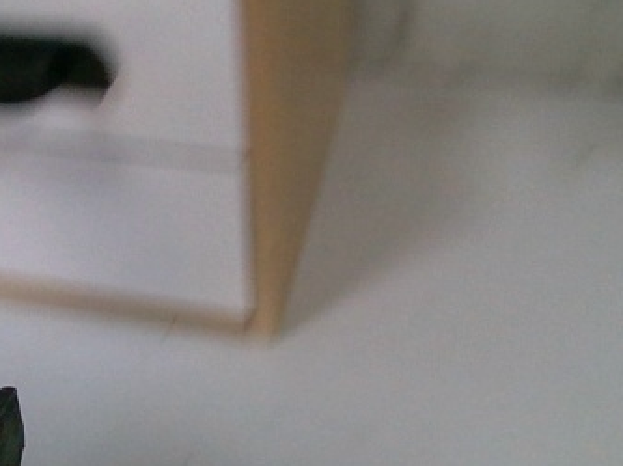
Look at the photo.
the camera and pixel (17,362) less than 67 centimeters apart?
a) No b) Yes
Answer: b)
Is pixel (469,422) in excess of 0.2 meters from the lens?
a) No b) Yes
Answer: b)
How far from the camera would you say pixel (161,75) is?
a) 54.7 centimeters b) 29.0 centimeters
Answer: b)
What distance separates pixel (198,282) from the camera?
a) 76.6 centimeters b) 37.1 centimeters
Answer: b)
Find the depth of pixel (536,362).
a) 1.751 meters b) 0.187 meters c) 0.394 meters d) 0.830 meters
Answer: c)
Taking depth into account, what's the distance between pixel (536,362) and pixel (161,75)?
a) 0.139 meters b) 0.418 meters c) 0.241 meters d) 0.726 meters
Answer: c)
